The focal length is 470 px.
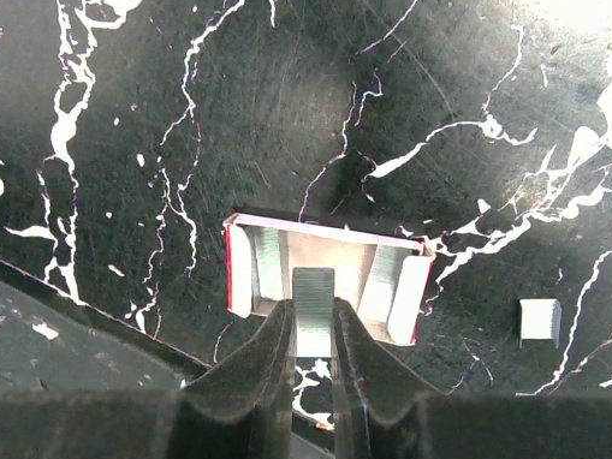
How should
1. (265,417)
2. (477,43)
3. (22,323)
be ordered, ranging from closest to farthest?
(265,417), (477,43), (22,323)

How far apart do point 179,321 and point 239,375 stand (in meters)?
0.128

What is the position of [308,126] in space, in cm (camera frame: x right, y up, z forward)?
(0.1, 3.3, 15.4)

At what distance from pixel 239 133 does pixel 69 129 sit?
6.6 centimetres

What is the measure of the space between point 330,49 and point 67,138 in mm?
103

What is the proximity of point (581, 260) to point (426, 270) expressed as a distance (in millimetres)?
52

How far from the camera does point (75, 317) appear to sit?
0.228m

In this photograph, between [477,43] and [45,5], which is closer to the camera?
[477,43]

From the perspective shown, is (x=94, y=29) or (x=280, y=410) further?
(x=94, y=29)

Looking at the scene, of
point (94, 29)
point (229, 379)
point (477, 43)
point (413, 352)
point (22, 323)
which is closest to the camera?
point (229, 379)

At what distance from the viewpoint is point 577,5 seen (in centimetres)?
12.3

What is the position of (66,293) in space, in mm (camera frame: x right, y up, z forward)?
(-108, -29, 214)

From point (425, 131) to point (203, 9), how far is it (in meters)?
0.077

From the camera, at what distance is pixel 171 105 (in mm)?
162

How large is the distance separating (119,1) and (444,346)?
16.4 cm

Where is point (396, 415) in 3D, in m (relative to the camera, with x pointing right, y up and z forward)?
(0.008, -0.016, 0.039)

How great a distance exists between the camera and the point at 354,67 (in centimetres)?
14.3

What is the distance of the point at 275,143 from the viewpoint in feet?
0.523

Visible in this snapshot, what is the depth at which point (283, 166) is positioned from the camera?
0.162 metres

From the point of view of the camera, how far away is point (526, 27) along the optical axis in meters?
0.128

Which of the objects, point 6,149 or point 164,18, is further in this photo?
point 6,149

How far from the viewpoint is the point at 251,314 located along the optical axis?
0.193 m

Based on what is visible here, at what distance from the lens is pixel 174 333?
21.0cm
